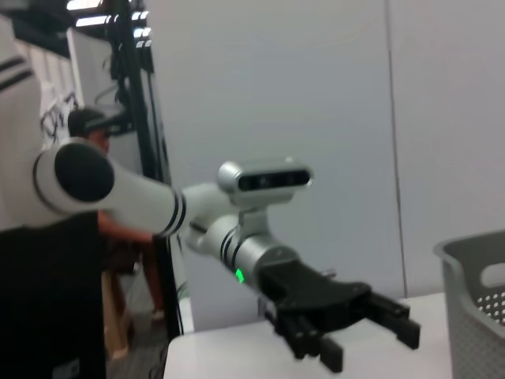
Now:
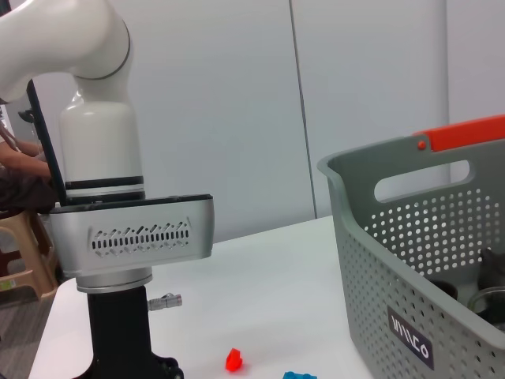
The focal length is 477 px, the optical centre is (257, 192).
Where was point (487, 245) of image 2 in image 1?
out of view
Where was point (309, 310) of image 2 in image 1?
out of view
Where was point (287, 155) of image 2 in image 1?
[380, 234]
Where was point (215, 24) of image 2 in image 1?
[322, 118]
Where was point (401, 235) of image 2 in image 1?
out of view
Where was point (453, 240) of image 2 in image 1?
out of view
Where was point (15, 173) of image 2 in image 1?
[103, 235]
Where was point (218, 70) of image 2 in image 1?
[322, 157]
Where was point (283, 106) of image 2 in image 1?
[379, 190]
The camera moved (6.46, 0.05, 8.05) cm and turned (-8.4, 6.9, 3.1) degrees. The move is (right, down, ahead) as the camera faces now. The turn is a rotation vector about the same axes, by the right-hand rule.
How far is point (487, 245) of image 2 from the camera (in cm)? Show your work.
In image 1: out of view, so can't triangulate
Depth by eye: about 54.1 cm
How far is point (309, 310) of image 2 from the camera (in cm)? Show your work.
In image 1: out of view, so can't triangulate
Depth by eye: about 56.0 cm
